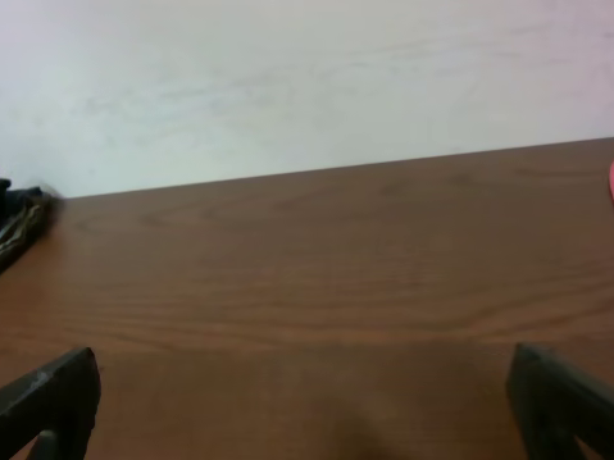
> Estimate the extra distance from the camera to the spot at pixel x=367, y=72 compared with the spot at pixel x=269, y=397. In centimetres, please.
Relative to the spot at pixel x=269, y=397, the spot at pixel x=367, y=72 is further back by 23.2 cm.
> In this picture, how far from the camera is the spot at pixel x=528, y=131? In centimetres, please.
The camera is separated from the spot at pixel x=528, y=131 by 53.8 cm.
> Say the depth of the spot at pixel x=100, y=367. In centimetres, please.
Relative to the camera, the spot at pixel x=100, y=367 sits at a depth of 34.5 cm.
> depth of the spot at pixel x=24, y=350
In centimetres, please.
The distance from the camera to the spot at pixel x=24, y=350 is 37.9 cm.
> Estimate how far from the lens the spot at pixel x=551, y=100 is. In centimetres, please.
In camera coordinates, the spot at pixel x=551, y=100 has a depth of 51.6 cm.
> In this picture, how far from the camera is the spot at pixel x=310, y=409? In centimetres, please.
In camera coordinates, the spot at pixel x=310, y=409 has a depth of 27.9 cm.
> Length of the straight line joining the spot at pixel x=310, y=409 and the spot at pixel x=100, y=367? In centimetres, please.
Measured point to point, the spot at pixel x=310, y=409 and the spot at pixel x=100, y=367 are 18.8 cm apart.
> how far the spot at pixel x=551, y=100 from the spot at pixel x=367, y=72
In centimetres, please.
The actual distance between the spot at pixel x=551, y=100 and the spot at pixel x=367, y=72 is close to 23.1 cm.
